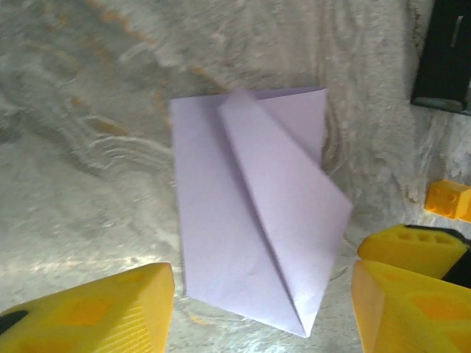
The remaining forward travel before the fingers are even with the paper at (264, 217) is 8.1cm.
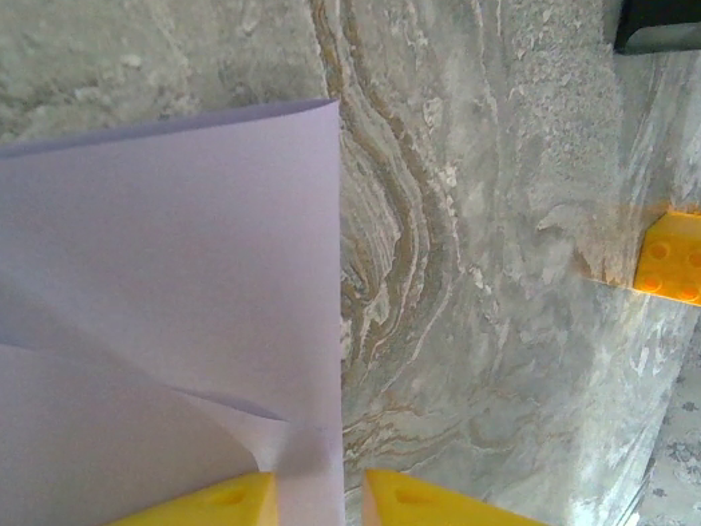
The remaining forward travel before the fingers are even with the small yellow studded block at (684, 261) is 16.1cm.
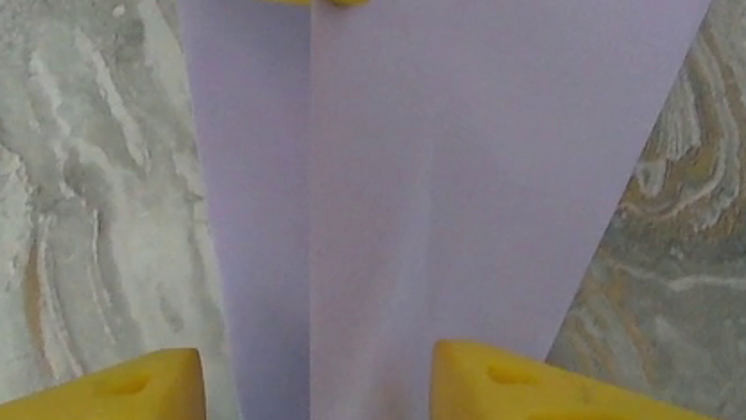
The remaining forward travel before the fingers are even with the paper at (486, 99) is 5.8cm.
